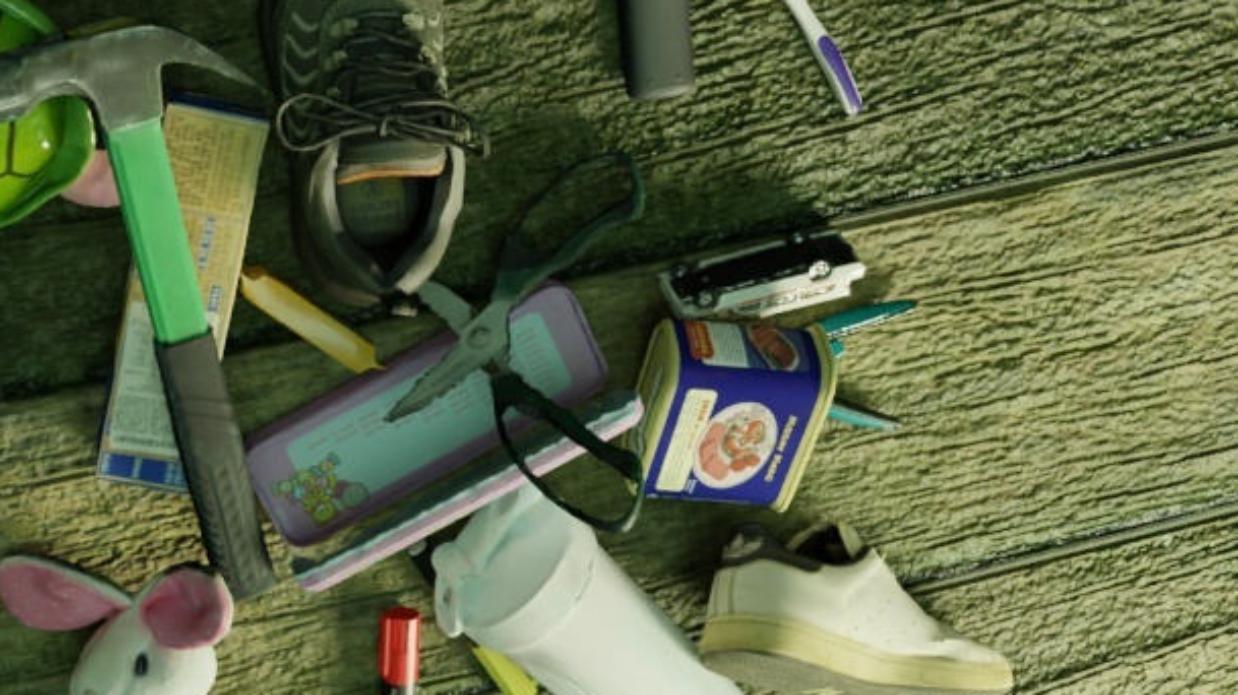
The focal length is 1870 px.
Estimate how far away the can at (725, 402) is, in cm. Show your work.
Edge pixels: (637, 392), (835, 392)
Real size across the view ≈ 11.3 cm
Size in pixels = 835 - 637 = 198 px
Distance = focal length * real size / size in pixels = 1870 * 11.3 / 198 = 106.7 cm
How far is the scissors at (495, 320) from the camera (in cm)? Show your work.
Edge pixels: (598, 154), (598, 532)
Real size across the view ≈ 20.3 cm
Size in pixels = 532 - 154 = 378 px
Distance = focal length * real size / size in pixels = 1870 * 20.3 / 378 = 100.4 cm
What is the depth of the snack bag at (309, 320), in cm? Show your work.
Edge pixels: (241, 273), (377, 367)
Real size across the view ≈ 9.1 cm
Size in pixels = sqrt((377 - 241)^2 + (367 - 273)^2) = 165 px
Distance = focal length * real size / size in pixels = 1870 * 9.1 / 165 = 103.1 cm
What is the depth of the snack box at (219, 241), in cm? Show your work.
Edge pixels: (227, 105), (139, 488)
Real size across the view ≈ 20.7 cm
Size in pixels = sqrt((227 - 139)^2 + (488 - 105)^2) = 393 px
Distance = focal length * real size / size in pixels = 1870 * 20.7 / 393 = 98.5 cm
